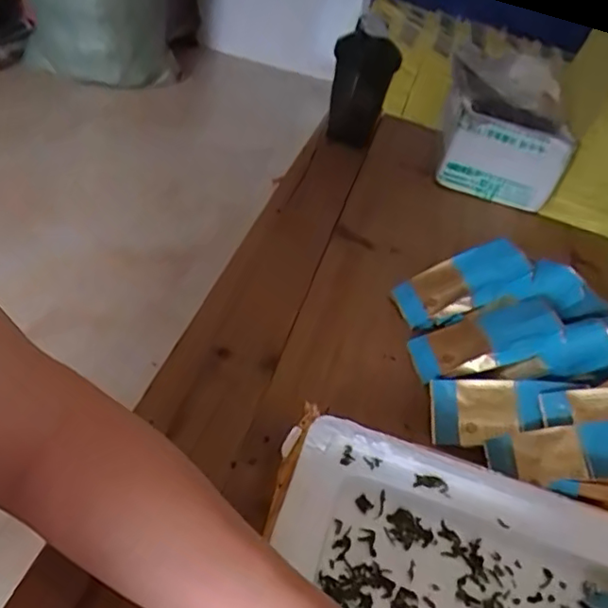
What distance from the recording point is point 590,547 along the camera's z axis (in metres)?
0.38

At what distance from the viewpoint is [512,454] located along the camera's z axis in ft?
1.47

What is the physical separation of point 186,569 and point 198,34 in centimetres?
209.8

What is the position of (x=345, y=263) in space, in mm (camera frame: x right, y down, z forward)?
(43, -42, 619)

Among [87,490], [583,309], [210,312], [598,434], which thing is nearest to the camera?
[87,490]

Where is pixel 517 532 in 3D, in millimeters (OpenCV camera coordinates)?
(136, 145, 379)

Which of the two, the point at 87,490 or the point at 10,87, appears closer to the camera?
the point at 87,490

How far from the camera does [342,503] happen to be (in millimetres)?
378

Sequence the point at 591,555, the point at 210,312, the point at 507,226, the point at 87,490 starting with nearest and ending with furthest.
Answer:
the point at 87,490 < the point at 591,555 < the point at 210,312 < the point at 507,226

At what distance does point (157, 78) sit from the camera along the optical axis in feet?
6.26

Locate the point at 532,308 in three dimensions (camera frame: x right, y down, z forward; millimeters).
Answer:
(201, 4, 525)

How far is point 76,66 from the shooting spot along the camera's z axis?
5.951 ft

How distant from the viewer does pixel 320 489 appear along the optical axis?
14.73 inches

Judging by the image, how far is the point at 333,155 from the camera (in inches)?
32.60

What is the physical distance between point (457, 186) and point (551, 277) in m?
0.26

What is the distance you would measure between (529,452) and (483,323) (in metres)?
0.13

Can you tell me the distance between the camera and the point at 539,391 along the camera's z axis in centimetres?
47.2

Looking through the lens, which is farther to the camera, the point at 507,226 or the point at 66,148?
the point at 66,148

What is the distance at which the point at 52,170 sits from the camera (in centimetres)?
176.6

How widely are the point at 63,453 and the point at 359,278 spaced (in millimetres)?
372

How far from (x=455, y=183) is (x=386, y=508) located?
51.4 cm

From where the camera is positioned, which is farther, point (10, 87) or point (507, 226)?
point (10, 87)

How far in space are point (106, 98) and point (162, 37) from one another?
0.34 metres
